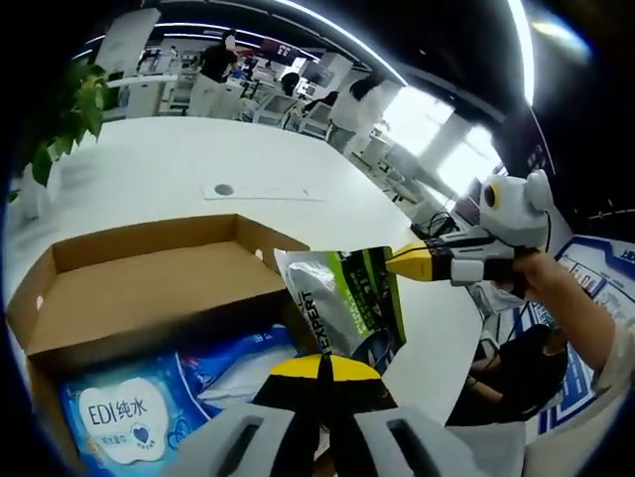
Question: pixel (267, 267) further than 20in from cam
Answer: nope

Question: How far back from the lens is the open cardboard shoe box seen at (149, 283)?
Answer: The camera's distance to the open cardboard shoe box seen at (149, 283) comes out to 5.6in.

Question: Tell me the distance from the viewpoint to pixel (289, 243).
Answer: The distance from the camera to pixel (289, 243) is 8.2in.

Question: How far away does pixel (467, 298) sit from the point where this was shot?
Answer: Along the camera's viewing axis, pixel (467, 298) is 24.2in out.

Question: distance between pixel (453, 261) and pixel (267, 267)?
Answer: The real-world distance between pixel (453, 261) and pixel (267, 267) is approximately 7.3in.

